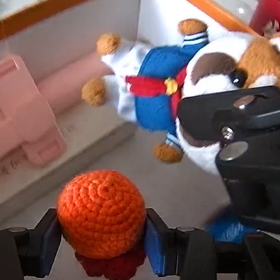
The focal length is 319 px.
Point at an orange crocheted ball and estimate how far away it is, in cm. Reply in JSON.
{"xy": [101, 213], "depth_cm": 12.5}
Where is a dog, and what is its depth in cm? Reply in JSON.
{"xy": [209, 78], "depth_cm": 12.6}
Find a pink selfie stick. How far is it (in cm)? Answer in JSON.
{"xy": [13, 121], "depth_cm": 19.6}
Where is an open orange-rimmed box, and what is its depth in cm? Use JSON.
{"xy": [18, 21], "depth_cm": 18.6}
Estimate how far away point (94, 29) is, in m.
0.231
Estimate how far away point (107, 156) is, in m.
0.257
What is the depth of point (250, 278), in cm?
7.6
